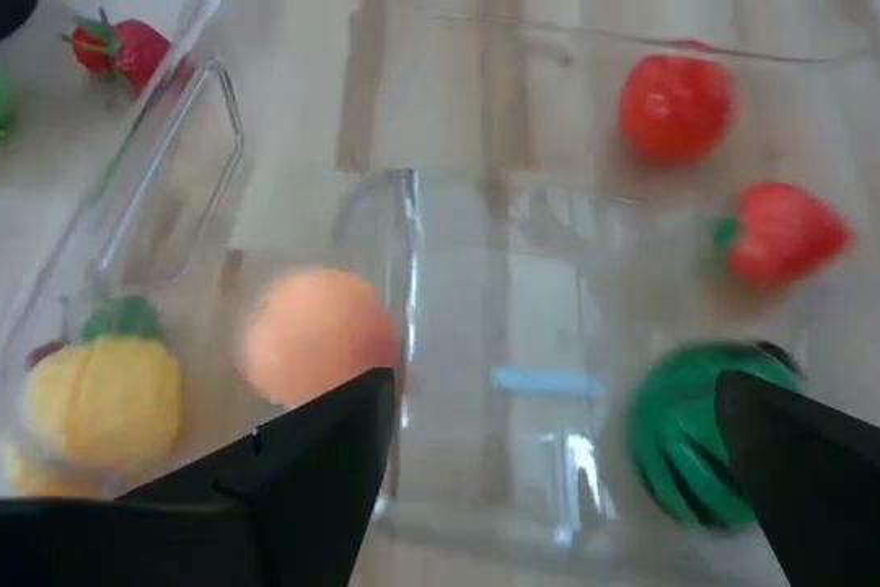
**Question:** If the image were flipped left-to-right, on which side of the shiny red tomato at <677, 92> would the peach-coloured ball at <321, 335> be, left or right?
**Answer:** Right.

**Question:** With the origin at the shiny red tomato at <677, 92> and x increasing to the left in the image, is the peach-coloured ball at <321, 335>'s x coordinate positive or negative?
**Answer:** Positive.

